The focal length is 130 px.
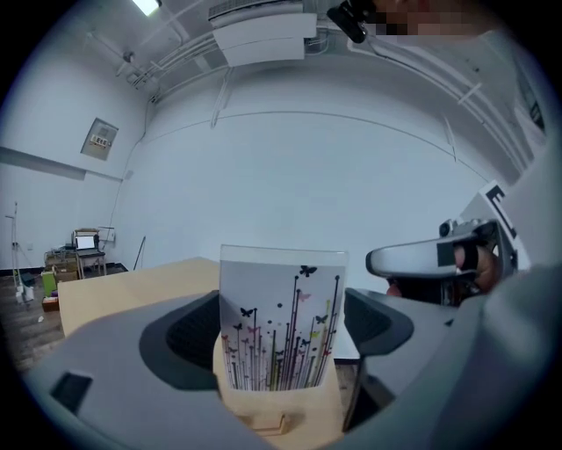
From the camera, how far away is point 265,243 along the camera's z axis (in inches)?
37.92

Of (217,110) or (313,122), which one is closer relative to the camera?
(313,122)

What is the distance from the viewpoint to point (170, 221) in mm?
1127

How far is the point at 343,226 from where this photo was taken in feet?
2.893

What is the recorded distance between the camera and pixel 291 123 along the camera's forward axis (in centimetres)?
96.0

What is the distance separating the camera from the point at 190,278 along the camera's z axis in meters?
0.634

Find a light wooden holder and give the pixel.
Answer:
(281,414)

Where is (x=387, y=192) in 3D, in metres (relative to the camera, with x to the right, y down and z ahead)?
(0.800, -0.244, 0.832)

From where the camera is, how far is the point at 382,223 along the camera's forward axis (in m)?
0.836

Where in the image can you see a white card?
(279, 321)

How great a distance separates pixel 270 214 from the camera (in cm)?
96.4

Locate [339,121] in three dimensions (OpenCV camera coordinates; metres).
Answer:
(0.485, -0.871, 0.897)

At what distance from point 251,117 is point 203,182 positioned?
0.756m

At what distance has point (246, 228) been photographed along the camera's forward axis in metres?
0.990

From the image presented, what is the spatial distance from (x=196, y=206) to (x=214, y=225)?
0.281 m

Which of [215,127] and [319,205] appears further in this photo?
[215,127]

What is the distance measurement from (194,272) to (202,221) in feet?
1.653

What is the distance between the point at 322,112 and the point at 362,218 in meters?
0.962

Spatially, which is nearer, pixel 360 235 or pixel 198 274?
pixel 198 274
